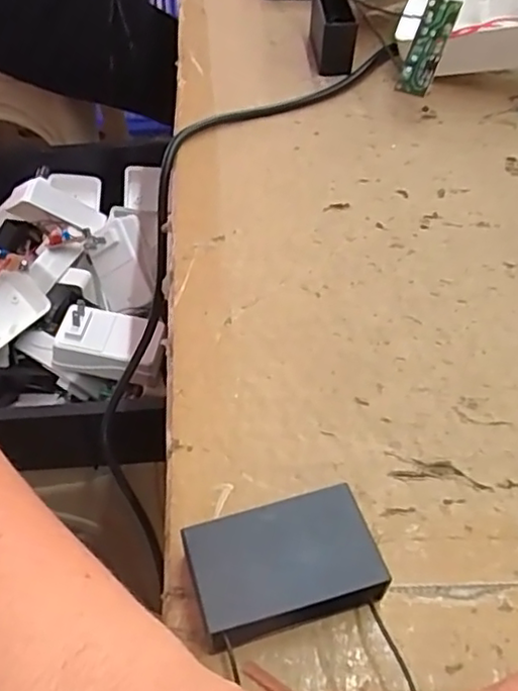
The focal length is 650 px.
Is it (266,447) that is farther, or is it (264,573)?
(266,447)

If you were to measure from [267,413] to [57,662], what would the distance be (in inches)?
4.46

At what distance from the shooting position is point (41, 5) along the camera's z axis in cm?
86.1

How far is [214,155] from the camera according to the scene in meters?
0.314

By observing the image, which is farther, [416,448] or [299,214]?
[299,214]

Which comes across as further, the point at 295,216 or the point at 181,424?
the point at 295,216

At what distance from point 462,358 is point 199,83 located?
0.217 m

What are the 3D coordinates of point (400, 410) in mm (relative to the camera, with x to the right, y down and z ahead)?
(47, 22, 222)

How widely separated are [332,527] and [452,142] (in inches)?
8.61

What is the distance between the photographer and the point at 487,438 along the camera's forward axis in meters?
0.217

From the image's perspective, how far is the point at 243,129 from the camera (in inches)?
12.91

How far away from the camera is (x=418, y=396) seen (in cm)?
22.6

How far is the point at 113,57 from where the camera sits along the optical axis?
2.909 feet

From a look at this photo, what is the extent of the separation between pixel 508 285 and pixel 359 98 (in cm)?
14.1

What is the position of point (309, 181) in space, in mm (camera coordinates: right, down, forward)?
(23, -75, 300)

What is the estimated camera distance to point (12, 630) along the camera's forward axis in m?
0.121

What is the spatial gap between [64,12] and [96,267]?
476 mm

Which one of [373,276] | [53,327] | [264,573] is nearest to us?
[264,573]

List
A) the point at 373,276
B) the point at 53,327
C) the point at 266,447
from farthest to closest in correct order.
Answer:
1. the point at 53,327
2. the point at 373,276
3. the point at 266,447

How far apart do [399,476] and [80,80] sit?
2.922 feet

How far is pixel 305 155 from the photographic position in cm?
31.4

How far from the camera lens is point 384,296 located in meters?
0.255

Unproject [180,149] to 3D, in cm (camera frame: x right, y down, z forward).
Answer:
(-3.8, -9.6, 31.4)
